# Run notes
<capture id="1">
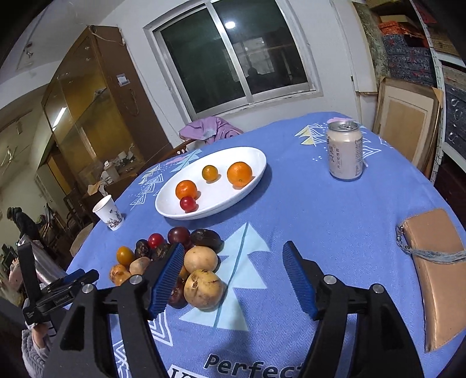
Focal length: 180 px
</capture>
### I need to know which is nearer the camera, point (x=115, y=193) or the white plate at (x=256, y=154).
white plate at (x=256, y=154)

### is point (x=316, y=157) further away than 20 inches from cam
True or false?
False.

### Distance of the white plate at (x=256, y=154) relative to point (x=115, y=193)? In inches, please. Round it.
54

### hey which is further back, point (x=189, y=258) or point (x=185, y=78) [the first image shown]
point (x=185, y=78)

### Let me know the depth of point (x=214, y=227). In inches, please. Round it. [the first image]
12

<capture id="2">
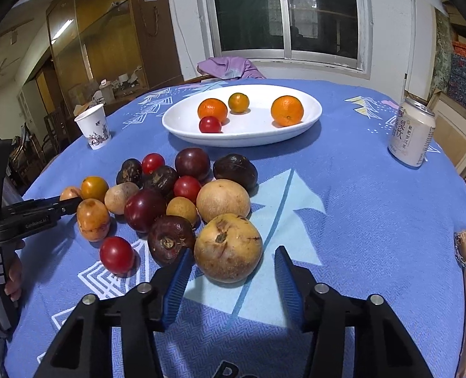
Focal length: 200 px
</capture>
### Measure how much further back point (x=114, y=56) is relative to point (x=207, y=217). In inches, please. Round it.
43

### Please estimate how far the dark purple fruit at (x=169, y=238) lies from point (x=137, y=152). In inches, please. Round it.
8

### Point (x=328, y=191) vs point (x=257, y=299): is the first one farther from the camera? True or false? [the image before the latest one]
True.

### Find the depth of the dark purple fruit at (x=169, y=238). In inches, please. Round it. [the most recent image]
5

